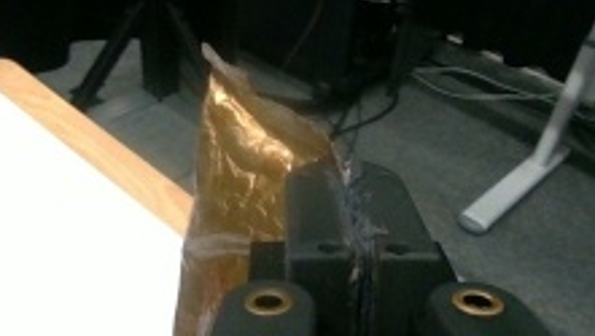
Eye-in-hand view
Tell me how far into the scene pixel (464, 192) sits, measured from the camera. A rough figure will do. The distance from the camera to pixel (464, 192) is 156 cm.
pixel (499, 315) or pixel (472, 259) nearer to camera Pixel (499, 315) and pixel (472, 259) differ in depth, and the closer of them is pixel (499, 315).
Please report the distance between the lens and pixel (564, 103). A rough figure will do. The camera sees pixel (564, 103) at a depth of 151 cm.
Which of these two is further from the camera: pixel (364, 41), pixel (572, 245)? Of pixel (364, 41) and pixel (572, 245), the more remote from the camera is pixel (364, 41).
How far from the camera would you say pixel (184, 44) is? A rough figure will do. In this image, the depth of pixel (184, 44) is roughly 161 cm.
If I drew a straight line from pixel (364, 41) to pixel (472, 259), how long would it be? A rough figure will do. As the crow flies, pixel (364, 41) to pixel (472, 259) is 73 cm.
